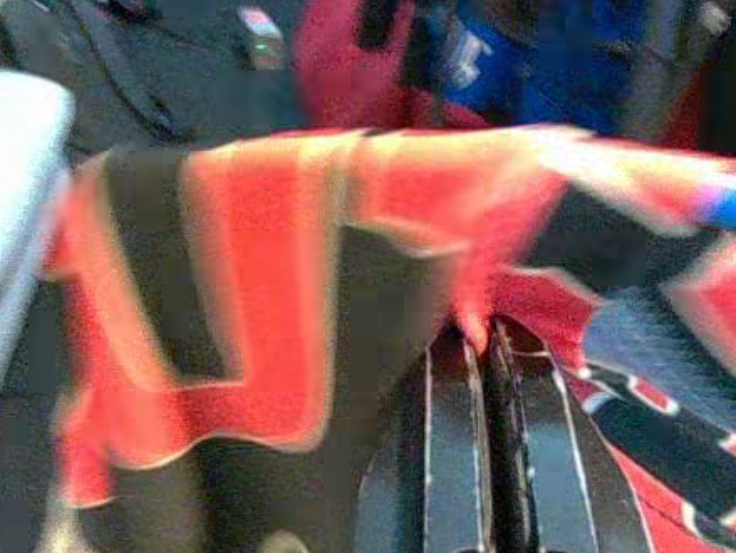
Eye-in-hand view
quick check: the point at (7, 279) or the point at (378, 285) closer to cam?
The point at (378, 285).
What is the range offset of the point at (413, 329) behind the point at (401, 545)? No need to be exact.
3 centimeters.
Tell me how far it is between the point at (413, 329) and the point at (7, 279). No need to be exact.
87 centimeters.
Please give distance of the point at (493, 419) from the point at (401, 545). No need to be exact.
2 centimeters.
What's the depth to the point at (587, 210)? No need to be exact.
9 centimeters.
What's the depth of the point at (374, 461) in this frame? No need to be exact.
8 centimeters.
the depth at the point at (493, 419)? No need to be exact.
8 centimeters.
